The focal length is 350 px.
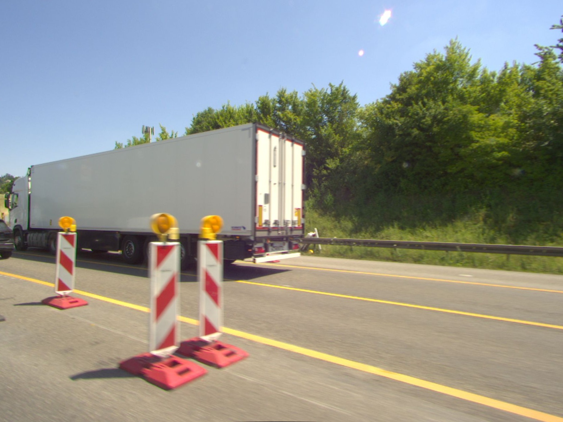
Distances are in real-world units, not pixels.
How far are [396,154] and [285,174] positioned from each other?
13.9 meters

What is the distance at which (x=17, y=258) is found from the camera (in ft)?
43.3

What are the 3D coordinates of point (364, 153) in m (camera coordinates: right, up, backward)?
(5.66, 3.77, -23.71)

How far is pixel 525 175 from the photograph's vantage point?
17.3m

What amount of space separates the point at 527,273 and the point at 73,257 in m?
12.4

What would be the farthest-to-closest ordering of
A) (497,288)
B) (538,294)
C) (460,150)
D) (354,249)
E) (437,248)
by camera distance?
1. (460,150)
2. (354,249)
3. (437,248)
4. (497,288)
5. (538,294)

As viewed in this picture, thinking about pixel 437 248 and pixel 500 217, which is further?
pixel 500 217

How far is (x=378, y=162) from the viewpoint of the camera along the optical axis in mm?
23238

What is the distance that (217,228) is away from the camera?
31.9 ft

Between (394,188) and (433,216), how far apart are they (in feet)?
12.7

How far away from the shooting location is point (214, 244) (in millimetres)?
3964

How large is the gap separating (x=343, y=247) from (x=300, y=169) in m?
7.03

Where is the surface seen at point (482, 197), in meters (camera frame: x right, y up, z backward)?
(10.45, 0.69, -18.12)

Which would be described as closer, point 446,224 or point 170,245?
point 170,245

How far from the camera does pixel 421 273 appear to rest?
10.4 metres

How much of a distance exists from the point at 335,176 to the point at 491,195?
9.86m

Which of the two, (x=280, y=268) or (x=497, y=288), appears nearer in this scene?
(x=497, y=288)

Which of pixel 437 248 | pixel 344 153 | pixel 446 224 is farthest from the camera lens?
pixel 344 153

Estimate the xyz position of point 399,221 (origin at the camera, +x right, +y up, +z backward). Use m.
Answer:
(6.50, -0.54, -19.20)

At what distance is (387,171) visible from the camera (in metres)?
21.3

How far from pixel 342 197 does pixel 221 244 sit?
2026 cm

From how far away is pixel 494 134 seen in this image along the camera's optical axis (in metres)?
17.9

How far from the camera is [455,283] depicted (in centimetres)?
881
